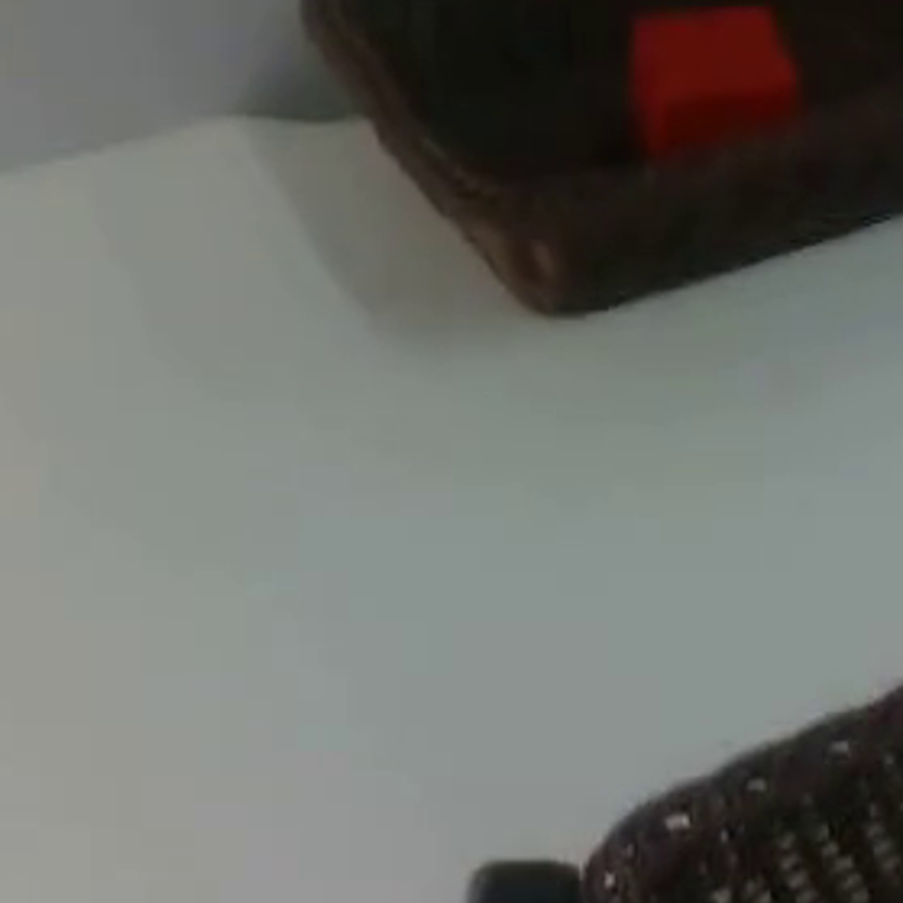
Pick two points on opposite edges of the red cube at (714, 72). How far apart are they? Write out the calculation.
Real size ≈ 5.6 cm
Edge pixels: (631, 94), (788, 54)
Apparent size = √((788 - 631)² + (94 - 54)²) = 162 px
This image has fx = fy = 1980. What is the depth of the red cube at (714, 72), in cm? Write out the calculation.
Distance from the camera = focal length × real size / apparent size = 1980 × 5.6 / 162 = 68.4 cm
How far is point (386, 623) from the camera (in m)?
0.60
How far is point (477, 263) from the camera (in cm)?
73.2
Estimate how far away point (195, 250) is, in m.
0.75
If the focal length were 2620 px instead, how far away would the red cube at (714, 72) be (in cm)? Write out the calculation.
Distance from the camera = focal length × real size / apparent size = 2620 × 5.6 / 162 = 90.6 cm
